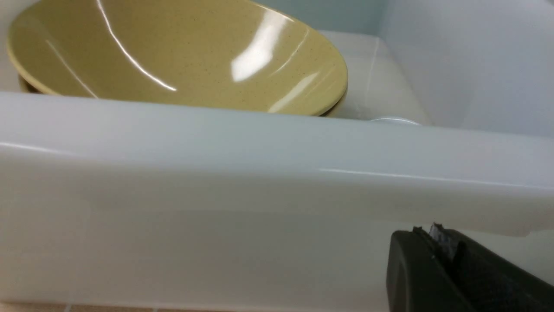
the spot at pixel [525, 66]/the spot at pixel [477, 86] farther from lens - The spot at pixel [477, 86].
the spot at pixel [241, 43]/the spot at pixel [518, 76] farther from lens - The spot at pixel [241, 43].
the spot at pixel [531, 52]/the spot at pixel [145, 23] farther from lens - The spot at pixel [145, 23].
camera depth of the spot at pixel [453, 48] - 393 mm.
